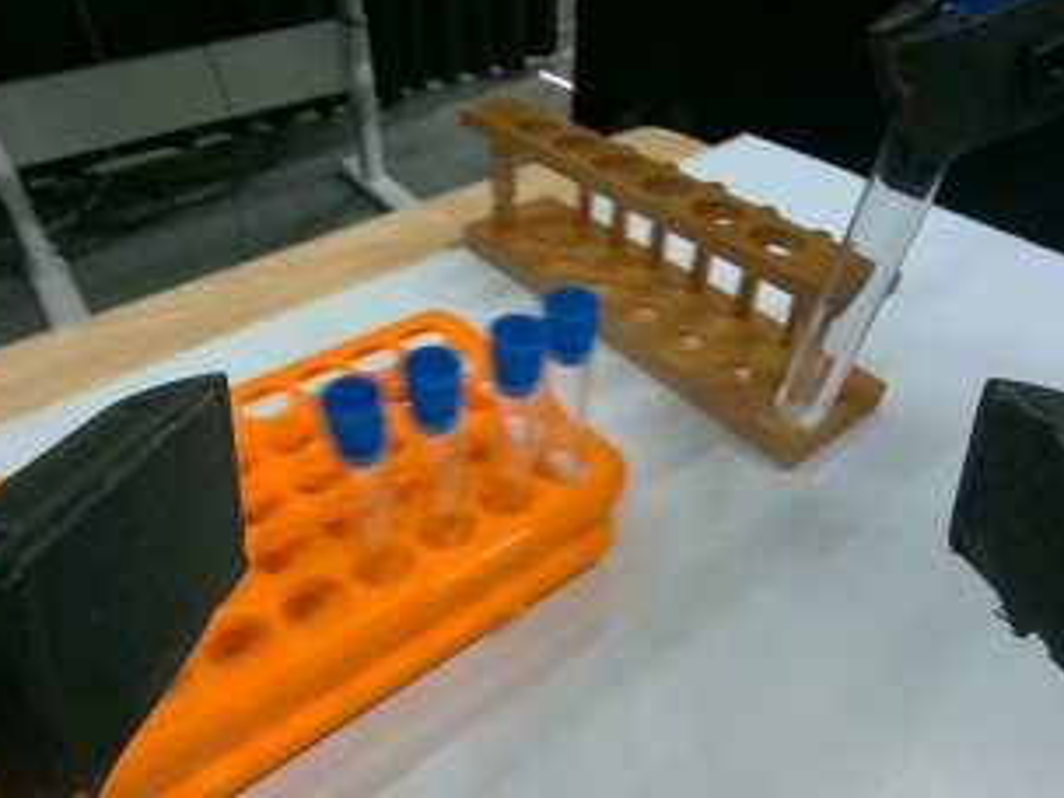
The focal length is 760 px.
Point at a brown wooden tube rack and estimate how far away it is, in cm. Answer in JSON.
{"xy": [691, 330], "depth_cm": 37.3}
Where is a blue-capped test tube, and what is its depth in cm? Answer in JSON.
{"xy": [435, 365], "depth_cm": 19.2}
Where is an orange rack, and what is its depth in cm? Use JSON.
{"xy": [320, 638], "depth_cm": 20.6}
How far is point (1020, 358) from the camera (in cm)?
38.0
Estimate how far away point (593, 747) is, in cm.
23.2
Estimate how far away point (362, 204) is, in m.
1.848
